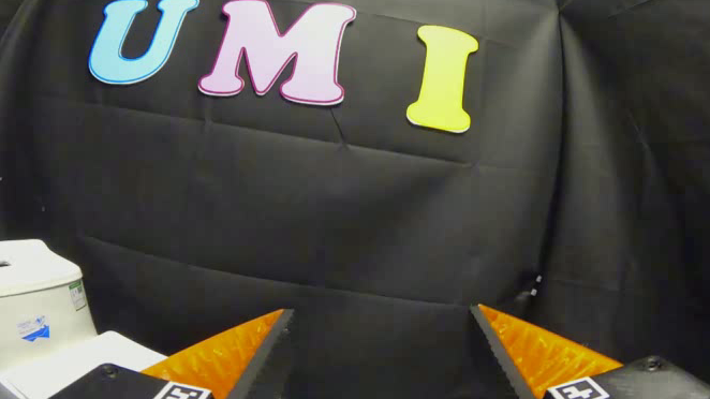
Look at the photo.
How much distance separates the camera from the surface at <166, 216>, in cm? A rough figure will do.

The camera is 77 centimetres from the surface at <166, 216>.

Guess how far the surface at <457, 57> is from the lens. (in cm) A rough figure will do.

It's roughly 94 centimetres from the lens.

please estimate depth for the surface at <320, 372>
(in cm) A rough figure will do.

It's about 81 centimetres away.

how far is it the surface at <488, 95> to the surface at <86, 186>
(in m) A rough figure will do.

I'd say 1.19 metres.

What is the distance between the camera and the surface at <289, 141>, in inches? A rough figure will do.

32 inches or so.

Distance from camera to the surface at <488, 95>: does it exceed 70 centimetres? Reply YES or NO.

YES

